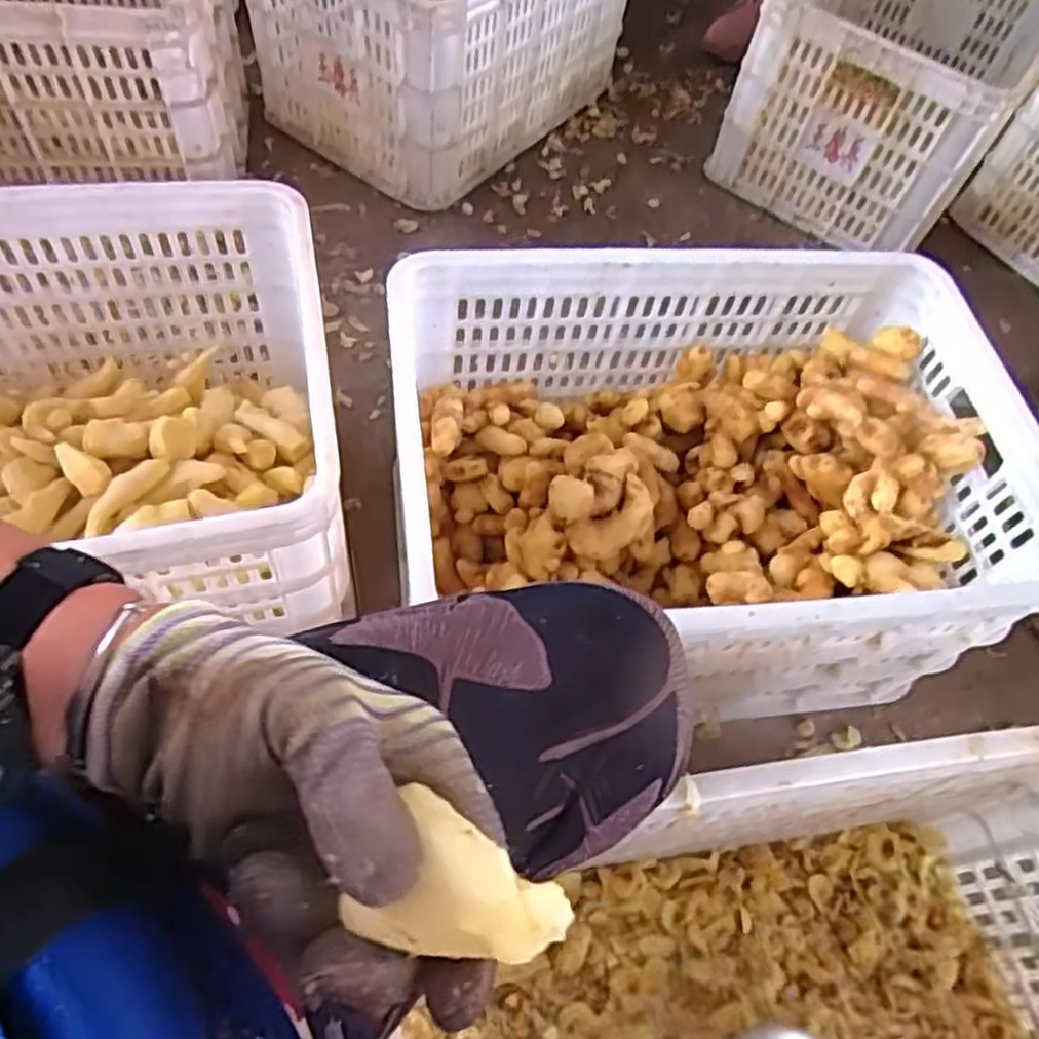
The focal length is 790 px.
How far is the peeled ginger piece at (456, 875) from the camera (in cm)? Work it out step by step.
Endpoints: (339, 907), (573, 918)
Real span ≈ 6.5 cm
Span in pixels = √((573 - 339)² + (918 - 907)²) = 234 px
Depth = focal length × real span / span in pixels = 790 × 6.5 / 234 = 21.9 cm
